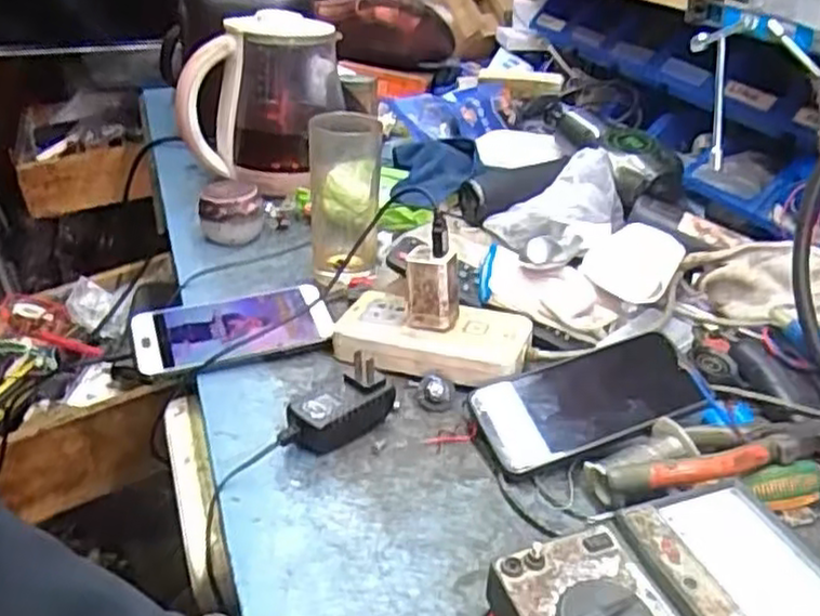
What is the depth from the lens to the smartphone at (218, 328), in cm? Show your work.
Edge pixels: (132, 347), (330, 312)
Actual size across the view ≈ 16.2 cm
Size in pixels = sqrt((330 - 132)^2 + (347 - 312)^2) = 201 px
Focal length ≈ 780 px
Distance = focal length * actual size / size in pixels = 780 * 16.2 / 201 = 62.9 cm
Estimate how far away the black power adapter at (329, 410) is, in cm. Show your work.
Edge pixels: (282, 445), (383, 374)
Actual size across the view ≈ 8.4 cm
Size in pixels = sqrt((383 - 282)^2 + (445 - 374)^2) = 123 px
Distance = focal length * actual size / size in pixels = 780 * 8.4 / 123 = 53.3 cm
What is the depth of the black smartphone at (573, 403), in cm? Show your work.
Edge pixels: (485, 436), (683, 365)
Actual size across the view ≈ 14.9 cm
Size in pixels = sqrt((683 - 485)^2 + (436 - 365)^2) = 210 px
Distance = focal length * actual size / size in pixels = 780 * 14.9 / 210 = 55.3 cm
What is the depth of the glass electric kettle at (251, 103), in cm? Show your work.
Edge pixels: (268, 9), (268, 196)
Actual size across the view ≈ 21.7 cm
Size in pixels = 196 - 9 = 187 px
Distance = focal length * actual size / size in pixels = 780 * 21.7 / 187 = 90.5 cm
